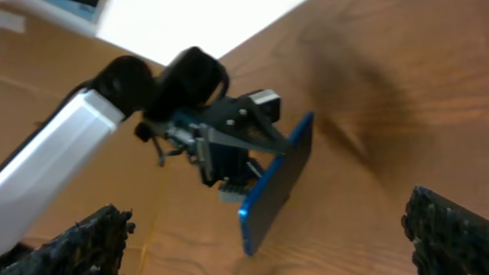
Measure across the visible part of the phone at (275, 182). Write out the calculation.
Physical span ≈ 14.9 cm
Edges: (243, 238), (313, 118)
Span in pixels = √((313 - 243)² + (238 - 118)²) = 139 px
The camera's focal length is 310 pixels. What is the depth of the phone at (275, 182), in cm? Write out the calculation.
Depth = focal length · physical span / span in pixels = 310 · 14.9 / 139 = 33.2 cm
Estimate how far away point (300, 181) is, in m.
0.514
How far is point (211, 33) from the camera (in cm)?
87.4
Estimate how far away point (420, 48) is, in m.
0.417
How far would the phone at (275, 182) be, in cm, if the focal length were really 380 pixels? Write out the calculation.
Depth = focal length · physical span / span in pixels = 380 · 14.9 / 139 = 40.7 cm
